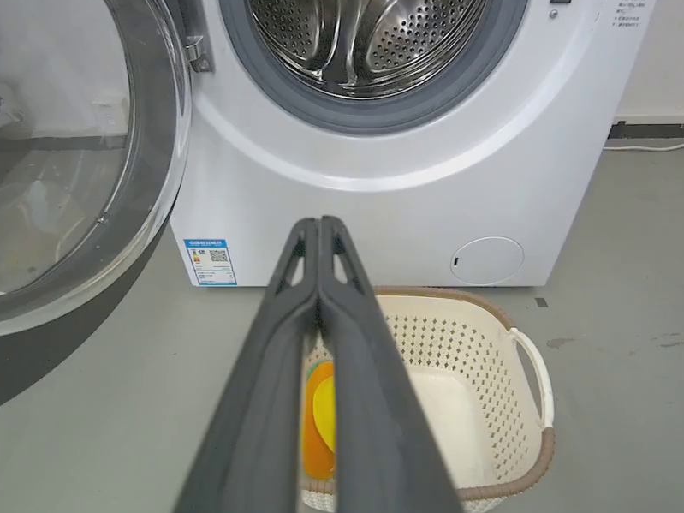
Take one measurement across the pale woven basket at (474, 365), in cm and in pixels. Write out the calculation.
Real span ≈ 23.2 cm
Opposite edges: (443, 289), (526, 489)
Span in pixels = √((526 - 443)² + (489 - 289)²) = 217 px
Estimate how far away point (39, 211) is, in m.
0.310
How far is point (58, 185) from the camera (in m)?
0.322
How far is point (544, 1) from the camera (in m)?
0.446
